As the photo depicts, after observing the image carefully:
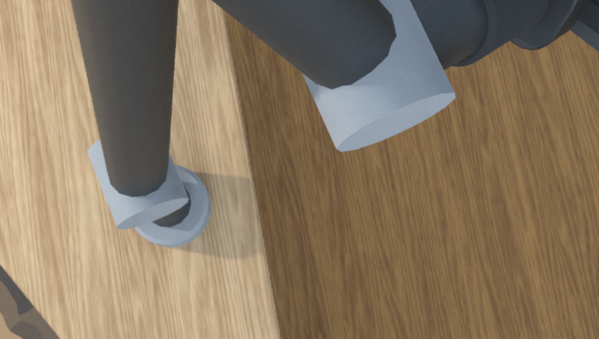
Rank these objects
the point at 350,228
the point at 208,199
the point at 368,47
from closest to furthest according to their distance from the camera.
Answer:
the point at 368,47 → the point at 208,199 → the point at 350,228

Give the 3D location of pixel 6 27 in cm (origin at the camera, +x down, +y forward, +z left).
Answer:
(-15.1, 90.8, 31.0)

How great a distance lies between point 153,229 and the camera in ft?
2.735

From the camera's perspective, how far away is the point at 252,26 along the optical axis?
1.098ft

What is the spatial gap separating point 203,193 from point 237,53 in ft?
2.686

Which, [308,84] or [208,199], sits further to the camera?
[208,199]

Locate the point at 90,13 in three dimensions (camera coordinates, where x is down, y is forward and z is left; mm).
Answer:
(-63, 347, 85)

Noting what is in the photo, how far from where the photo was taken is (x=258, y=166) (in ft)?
5.192

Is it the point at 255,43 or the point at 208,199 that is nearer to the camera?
the point at 208,199

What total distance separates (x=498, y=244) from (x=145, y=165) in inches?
43.17

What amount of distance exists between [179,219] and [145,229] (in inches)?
1.61

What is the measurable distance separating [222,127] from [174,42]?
1.540 feet

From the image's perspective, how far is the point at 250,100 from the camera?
5.267 ft

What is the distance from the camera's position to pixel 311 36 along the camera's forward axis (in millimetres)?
340

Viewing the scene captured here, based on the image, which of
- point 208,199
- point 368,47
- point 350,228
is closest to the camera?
point 368,47

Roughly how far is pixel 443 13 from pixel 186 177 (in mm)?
474

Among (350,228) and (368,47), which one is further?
(350,228)

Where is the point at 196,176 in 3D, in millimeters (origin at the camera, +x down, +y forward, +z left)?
(7, 846, 101)

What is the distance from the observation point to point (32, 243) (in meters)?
0.867

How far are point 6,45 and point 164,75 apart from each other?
1.759ft

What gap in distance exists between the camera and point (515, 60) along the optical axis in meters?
1.618

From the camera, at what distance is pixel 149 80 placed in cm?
42.1

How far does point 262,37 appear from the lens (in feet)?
1.139
